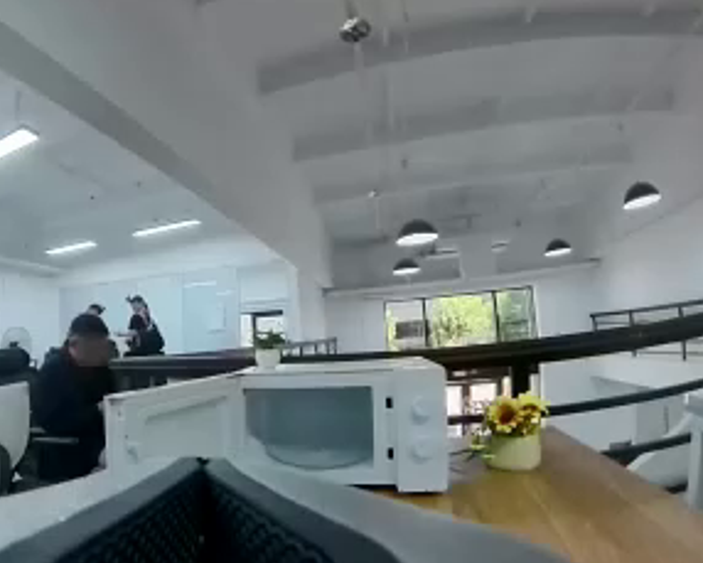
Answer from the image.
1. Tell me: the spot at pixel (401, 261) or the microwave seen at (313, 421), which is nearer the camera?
The microwave seen at (313, 421).
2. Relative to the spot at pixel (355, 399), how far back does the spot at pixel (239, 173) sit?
1.92m.
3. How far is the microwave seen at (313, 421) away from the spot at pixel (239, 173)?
2.46m.
